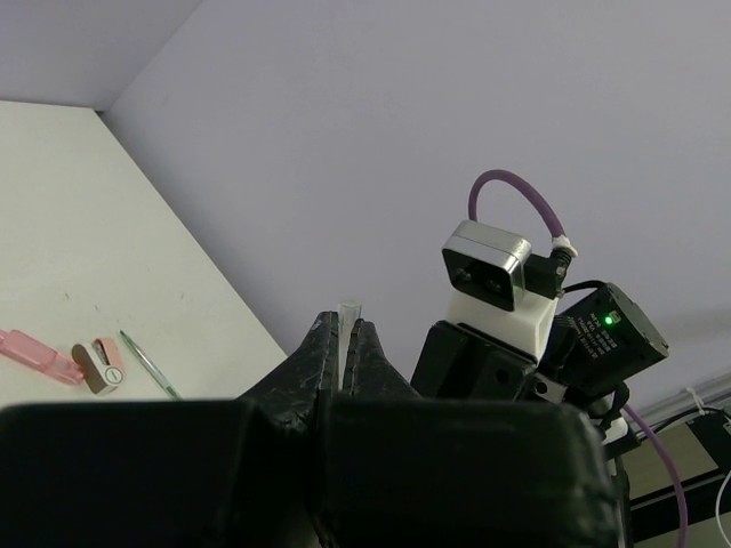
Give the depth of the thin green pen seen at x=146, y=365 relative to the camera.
57.1 centimetres.
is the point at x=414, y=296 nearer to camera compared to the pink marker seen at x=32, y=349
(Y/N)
N.
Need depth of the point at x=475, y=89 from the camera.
68.2 centimetres.
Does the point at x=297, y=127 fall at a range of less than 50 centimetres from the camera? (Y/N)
N.
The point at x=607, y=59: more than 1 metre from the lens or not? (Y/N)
N.
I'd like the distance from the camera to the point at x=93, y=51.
66.4 centimetres.
